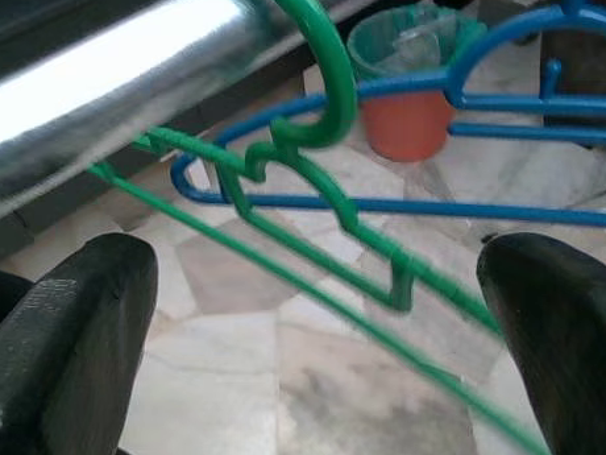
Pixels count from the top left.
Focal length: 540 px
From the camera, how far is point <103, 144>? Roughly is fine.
11cm
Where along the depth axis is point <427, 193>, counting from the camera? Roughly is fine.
116cm
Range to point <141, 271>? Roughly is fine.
9cm
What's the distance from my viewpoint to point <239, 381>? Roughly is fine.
93cm
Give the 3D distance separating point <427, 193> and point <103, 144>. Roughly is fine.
110cm
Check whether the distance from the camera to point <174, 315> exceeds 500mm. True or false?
true
